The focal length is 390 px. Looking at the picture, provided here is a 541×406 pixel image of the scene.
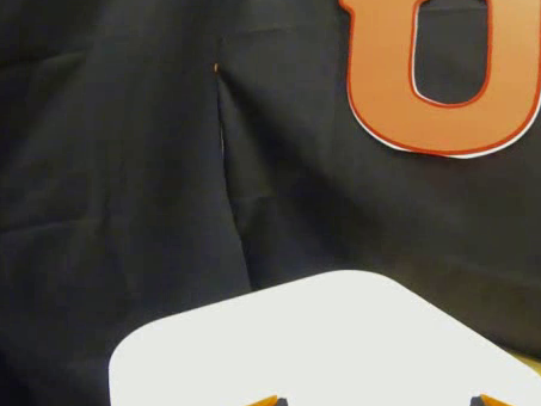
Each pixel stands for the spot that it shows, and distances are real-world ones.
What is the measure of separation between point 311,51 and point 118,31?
396 mm

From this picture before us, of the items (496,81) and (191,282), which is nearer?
(496,81)

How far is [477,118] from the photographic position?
1.204 feet

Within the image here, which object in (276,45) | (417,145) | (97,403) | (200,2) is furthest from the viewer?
(97,403)

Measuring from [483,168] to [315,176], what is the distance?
0.857ft

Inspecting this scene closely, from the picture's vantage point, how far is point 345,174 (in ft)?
1.73

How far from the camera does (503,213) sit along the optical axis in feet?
1.19

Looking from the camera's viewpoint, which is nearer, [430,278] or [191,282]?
[430,278]

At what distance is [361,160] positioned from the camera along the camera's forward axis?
49.9 centimetres

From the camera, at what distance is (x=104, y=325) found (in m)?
0.75

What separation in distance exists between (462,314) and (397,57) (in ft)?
1.29

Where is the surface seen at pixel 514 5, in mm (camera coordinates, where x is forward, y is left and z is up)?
(310, -240, 268)

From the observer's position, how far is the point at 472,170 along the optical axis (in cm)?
38.2

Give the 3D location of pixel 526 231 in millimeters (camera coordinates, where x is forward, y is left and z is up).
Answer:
(346, -275, -29)

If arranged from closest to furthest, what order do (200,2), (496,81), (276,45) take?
(496,81), (276,45), (200,2)

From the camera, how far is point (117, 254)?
2.397 ft

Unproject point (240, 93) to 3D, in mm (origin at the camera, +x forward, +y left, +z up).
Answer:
(654, 62, 217)

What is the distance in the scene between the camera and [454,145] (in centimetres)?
39.1

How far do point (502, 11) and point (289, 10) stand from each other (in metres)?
0.33

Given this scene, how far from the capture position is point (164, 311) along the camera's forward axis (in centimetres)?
77.9

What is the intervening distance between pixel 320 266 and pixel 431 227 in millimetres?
259

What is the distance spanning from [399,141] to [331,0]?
0.896 feet

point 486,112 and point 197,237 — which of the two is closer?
point 486,112
